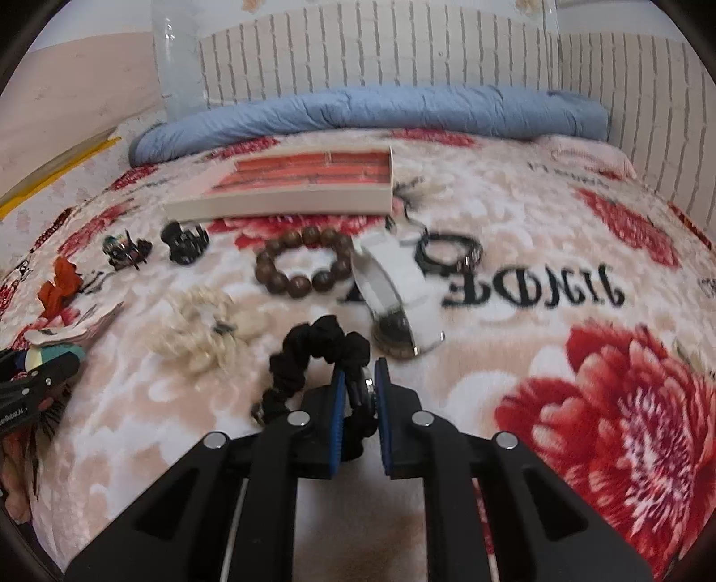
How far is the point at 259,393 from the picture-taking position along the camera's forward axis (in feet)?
0.46

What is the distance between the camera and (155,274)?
251 mm

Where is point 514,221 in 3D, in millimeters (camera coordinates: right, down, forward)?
(187, -87, 288)

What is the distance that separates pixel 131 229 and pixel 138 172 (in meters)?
0.82

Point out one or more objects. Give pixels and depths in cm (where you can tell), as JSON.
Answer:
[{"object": "black scrunchie", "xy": [313, 358]}, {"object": "tray", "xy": [286, 197], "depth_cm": 30.4}, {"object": "blue quilt", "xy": [371, 112], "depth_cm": 75.1}, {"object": "white watch", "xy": [398, 295], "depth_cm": 15.5}, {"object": "wooden bead bracelet", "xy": [302, 262]}, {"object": "cream scrunchie", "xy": [201, 340], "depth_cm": 14.1}]

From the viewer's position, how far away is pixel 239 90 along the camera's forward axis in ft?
3.33

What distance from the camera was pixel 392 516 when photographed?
91mm

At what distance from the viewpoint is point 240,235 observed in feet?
0.97

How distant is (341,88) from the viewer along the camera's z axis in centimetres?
83.0

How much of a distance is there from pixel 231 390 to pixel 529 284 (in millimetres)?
237

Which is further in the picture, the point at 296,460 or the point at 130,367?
the point at 130,367

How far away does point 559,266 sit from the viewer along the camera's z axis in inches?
8.69

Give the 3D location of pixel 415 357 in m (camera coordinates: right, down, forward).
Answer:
(0.034, 0.039, 0.162)

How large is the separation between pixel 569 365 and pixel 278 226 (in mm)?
315

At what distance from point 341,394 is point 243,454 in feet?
0.13

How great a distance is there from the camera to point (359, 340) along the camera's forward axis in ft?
0.41

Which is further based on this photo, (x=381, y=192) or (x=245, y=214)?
(x=245, y=214)
